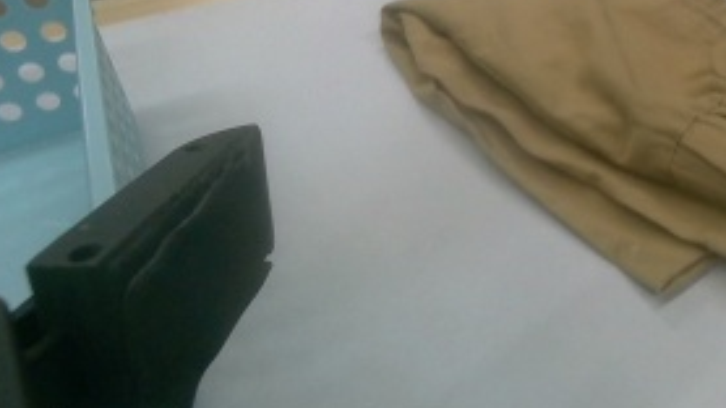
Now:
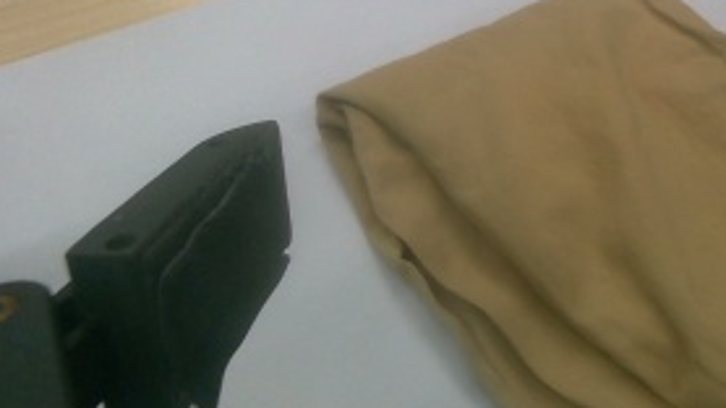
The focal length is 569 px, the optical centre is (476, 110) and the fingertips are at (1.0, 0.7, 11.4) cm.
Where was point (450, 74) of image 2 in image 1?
out of view
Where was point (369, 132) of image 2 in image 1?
[417, 24]
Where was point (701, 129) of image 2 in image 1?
[661, 29]
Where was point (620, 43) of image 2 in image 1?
out of view
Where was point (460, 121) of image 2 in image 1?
[481, 17]
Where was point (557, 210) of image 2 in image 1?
[547, 62]
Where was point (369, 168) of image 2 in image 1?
[415, 43]
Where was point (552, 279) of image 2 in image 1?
[539, 93]
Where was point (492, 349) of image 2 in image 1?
[496, 139]
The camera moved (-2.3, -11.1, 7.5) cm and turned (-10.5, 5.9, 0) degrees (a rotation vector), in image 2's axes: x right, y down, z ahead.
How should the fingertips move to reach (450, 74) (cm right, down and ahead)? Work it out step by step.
Same point in image 1: out of view, so can't triangulate
Depth by eye ≈ 23.8 cm
Right of the camera = (x - centre x) * depth / focal length = (450 - 476) * 23.8 / 569 = -1.1 cm
Down from the camera = (y - centre y) * depth / focal length = (74 - 110) * 23.8 / 569 = -1.5 cm
Offset = (right, down, depth) - fingertips = (-1.1, -1.5, 23.8) - (1.0, 0.7, 11.4) = (-2.1, -2.2, 12.4) cm
Is that point where the fingertips would close? no
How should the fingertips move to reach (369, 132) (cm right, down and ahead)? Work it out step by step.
Same point in image 1: (417, 24)
Lens distortion: small
Without the rotation = (417, 24) rotated by (10.5, -5.9, 0) degrees = (353, -90)
Shift in y = -90 - 132 = -222 px
Pixels from centre = -90 - 110 = -200 px
Depth = (focal length * move down - pixels from centre * move ahead) / shift = (569 * (-11.1) - (-200) * 7.5) / (-222) = (-6315.9 - (-1500)) / (-222) = -4815.9 / (-222) = 21.7 cm
Right of the camera = (x - centre x) * depth / focal length = (369 - 476) * 21.7 / 569 = -4.1 cm
Down from the camera = (y - centre y) * depth / focal length = (132 - 110) * 21.7 / 569 = 0.8 cm
Offset = (right, down, depth) - fingertips = (-4.1, 0.8, 21.7) - (1.0, 0.7, 11.4) = (-5.1, 0.1, 10.3) cm
Is that point where the fingertips would close? no
